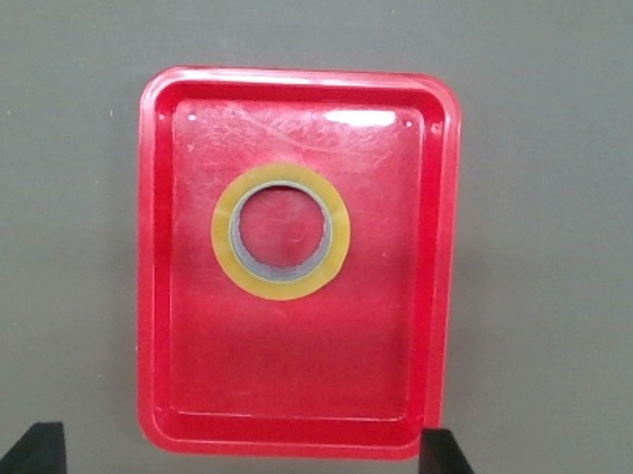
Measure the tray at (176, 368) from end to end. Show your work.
True size: about 32.9 cm
Edge pixels: (289, 455), (301, 70)
Size in pixels = sqrt((301 - 289)^2 + (455 - 70)^2) = 385 px
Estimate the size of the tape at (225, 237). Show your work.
True size: about 11.1 cm
Edge pixels: (211, 231), (350, 231)
Size in pixels = 350 - 211 = 139 px
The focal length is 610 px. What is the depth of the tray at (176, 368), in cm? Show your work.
Depth = focal length * true size / size in pixels = 610 * 32.9 / 385 = 52.1 cm
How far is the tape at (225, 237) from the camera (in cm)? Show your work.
Depth = focal length * true size / size in pixels = 610 * 11.1 / 139 = 48.7 cm
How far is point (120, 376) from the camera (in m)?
0.552
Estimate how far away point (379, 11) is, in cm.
51.3
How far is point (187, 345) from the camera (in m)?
0.547
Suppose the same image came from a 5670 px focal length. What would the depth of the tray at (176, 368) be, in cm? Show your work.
Depth = focal length * true size / size in pixels = 5670 * 32.9 / 385 = 484.5 cm
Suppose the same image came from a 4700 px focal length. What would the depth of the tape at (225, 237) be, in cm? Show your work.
Depth = focal length * true size / size in pixels = 4700 * 11.1 / 139 = 375.3 cm
